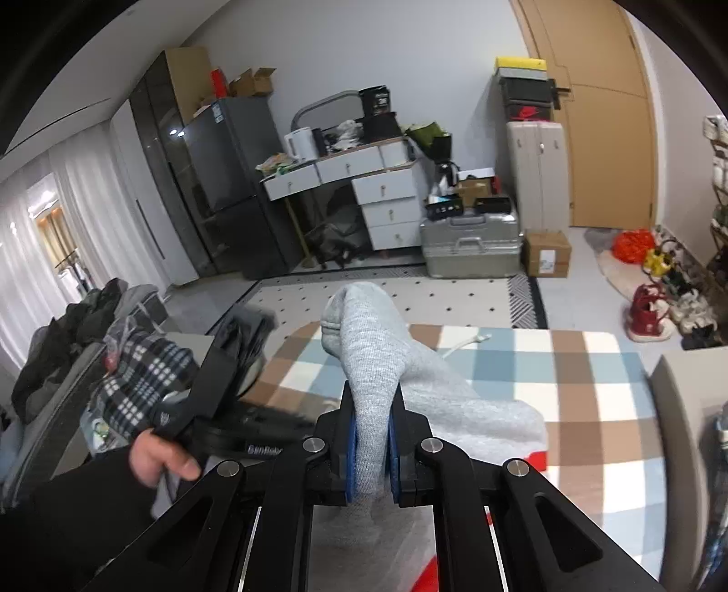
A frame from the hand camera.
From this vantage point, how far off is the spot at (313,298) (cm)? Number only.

157

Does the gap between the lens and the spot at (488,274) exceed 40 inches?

yes

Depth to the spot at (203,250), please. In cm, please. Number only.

213

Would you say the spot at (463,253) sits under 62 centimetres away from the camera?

no

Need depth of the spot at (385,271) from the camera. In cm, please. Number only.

160

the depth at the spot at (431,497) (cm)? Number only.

7

